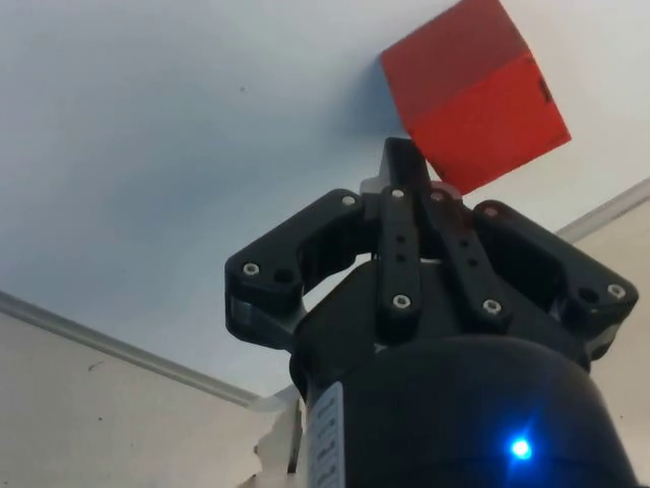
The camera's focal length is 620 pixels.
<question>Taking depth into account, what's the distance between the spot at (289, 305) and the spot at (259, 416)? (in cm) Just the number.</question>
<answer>38.7</answer>
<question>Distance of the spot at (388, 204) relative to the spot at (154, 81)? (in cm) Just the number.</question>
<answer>13.7</answer>
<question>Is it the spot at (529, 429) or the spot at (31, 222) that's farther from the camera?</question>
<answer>spot at (31, 222)</answer>
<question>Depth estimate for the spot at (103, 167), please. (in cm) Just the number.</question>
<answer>29.3</answer>
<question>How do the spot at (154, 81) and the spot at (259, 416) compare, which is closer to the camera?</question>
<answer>spot at (154, 81)</answer>
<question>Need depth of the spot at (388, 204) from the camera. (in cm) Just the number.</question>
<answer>17.5</answer>
